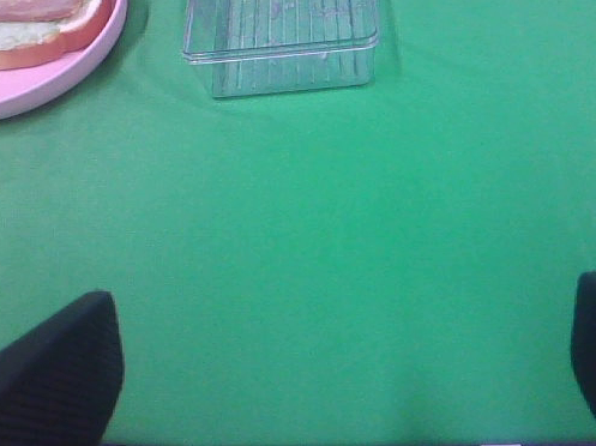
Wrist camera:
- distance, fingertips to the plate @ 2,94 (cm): 41.6
